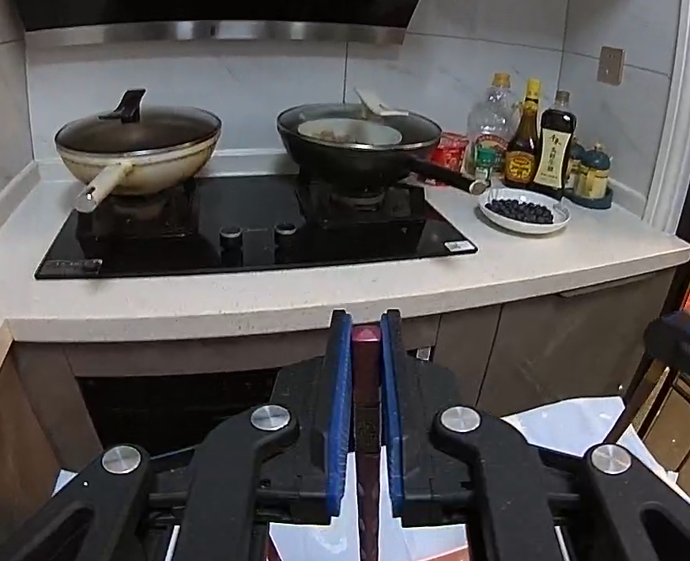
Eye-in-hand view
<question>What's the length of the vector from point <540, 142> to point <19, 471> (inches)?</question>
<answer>Looks like 48.2 in.</answer>
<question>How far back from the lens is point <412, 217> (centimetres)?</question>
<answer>That's 93.9 cm.</answer>
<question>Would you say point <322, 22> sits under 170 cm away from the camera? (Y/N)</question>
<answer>Y</answer>
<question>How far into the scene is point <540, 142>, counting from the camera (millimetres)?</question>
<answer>I'd say 1051 mm.</answer>
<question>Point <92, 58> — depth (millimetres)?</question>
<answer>919 mm from the camera.</answer>
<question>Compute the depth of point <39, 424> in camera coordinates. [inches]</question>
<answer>Roughly 27.0 in.</answer>
